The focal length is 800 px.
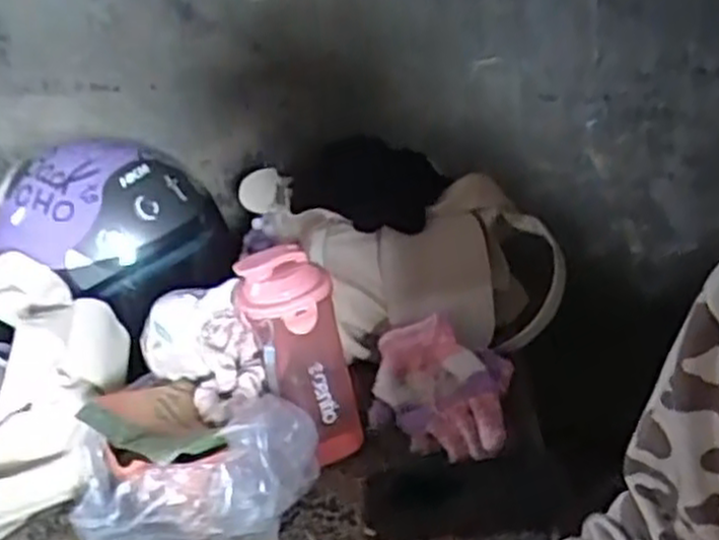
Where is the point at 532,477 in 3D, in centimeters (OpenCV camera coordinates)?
(22.5, 26.9, 104.9)

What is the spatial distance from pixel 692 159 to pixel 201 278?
603 millimetres

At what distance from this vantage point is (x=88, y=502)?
24.37 inches

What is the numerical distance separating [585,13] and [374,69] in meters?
0.25

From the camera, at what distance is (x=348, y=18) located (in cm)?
97.6

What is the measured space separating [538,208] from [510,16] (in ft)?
0.74

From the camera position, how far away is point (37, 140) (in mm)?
956

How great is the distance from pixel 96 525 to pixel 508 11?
675mm

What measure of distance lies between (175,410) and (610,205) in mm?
600

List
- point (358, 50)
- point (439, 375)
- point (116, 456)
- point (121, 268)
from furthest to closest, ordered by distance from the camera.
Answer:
point (358, 50), point (121, 268), point (439, 375), point (116, 456)

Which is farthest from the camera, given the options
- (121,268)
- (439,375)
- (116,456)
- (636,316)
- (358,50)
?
(636,316)

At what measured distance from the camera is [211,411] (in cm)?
68.1

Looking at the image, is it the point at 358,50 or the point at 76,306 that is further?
the point at 358,50

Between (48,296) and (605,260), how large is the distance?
66.6 centimetres

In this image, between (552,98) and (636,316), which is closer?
(552,98)

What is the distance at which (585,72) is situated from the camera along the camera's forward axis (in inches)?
37.08

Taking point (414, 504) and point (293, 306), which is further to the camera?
point (414, 504)

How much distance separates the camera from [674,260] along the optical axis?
41.27 inches

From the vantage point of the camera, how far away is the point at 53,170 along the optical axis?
0.81m

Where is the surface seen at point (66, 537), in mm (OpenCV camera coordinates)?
(-242, 221, 661)

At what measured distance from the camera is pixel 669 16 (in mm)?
955

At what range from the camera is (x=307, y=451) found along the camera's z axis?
2.183 ft

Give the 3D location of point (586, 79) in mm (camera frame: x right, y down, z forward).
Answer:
(265, -222, 944)
